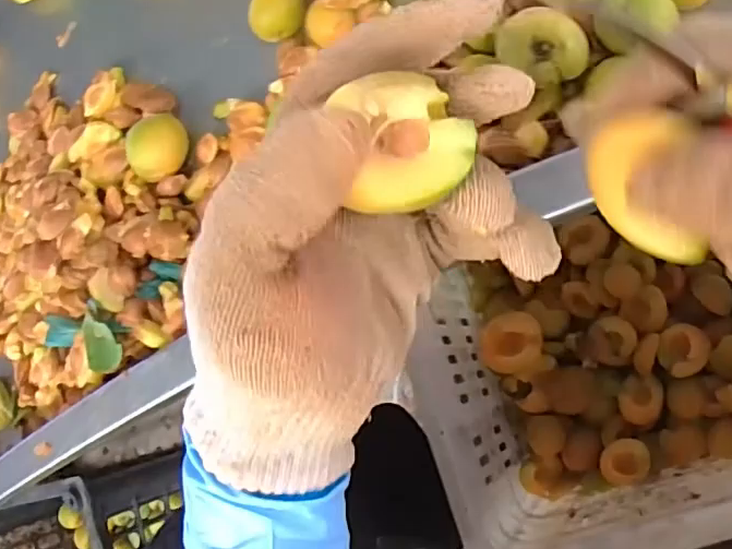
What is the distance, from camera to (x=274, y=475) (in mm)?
217

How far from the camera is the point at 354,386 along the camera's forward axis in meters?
0.223

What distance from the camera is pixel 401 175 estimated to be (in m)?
0.201

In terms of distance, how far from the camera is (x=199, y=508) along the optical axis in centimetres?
21.9

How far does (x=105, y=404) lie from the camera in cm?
39.7

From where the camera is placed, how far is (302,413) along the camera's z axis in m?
0.211

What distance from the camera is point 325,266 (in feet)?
0.681

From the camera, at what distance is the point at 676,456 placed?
0.535 m
